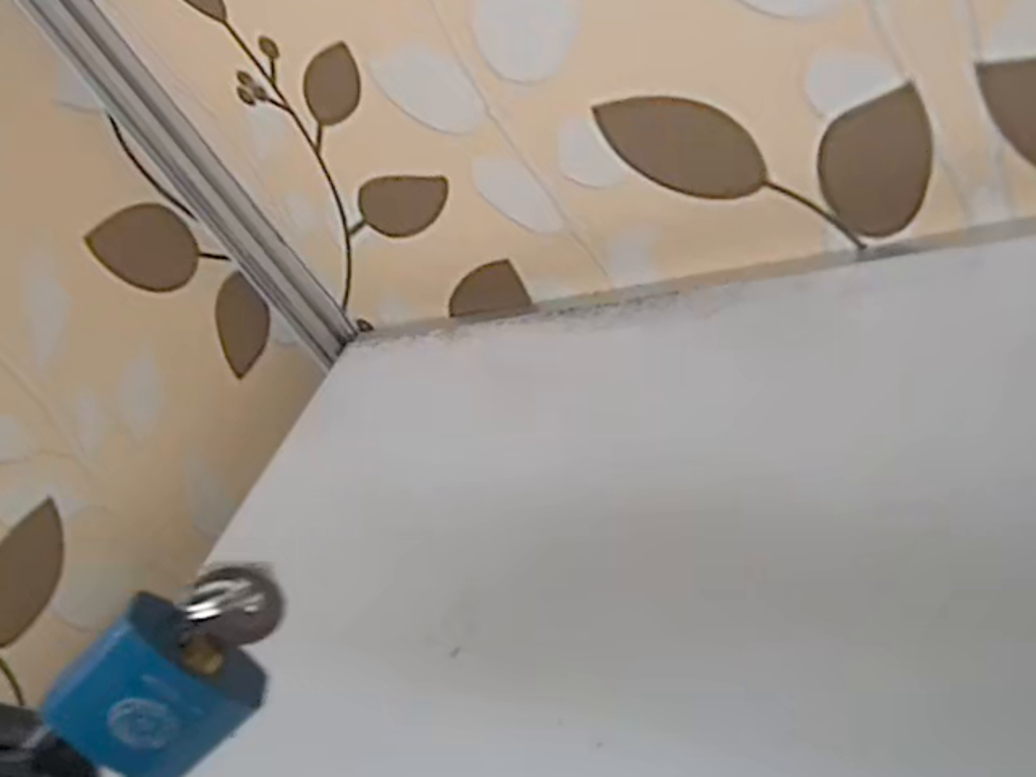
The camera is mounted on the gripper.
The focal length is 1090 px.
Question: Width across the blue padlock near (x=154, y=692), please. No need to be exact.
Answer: about 0.03 m

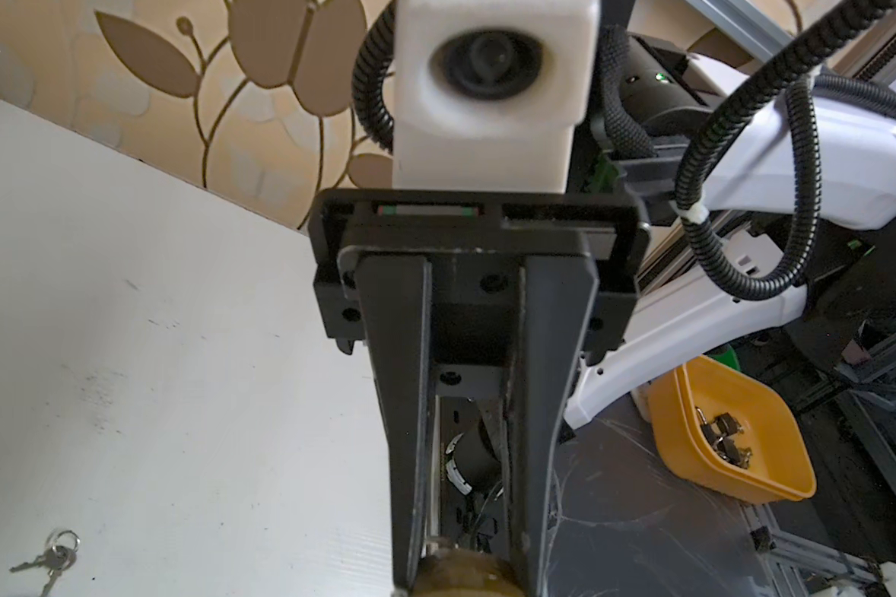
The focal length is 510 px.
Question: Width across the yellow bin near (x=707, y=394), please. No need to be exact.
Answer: about 0.26 m

